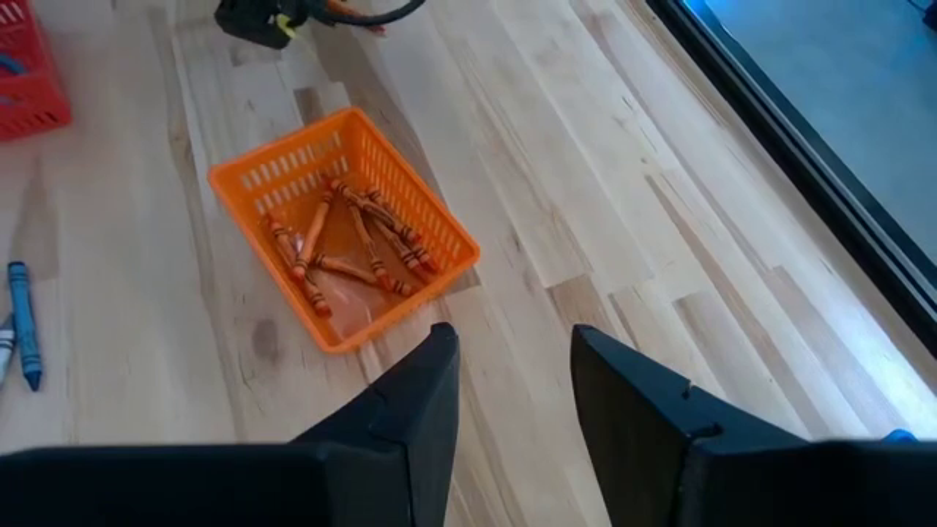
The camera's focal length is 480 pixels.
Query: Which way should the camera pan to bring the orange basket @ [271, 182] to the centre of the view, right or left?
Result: left
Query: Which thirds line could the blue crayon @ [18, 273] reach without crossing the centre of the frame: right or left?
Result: left
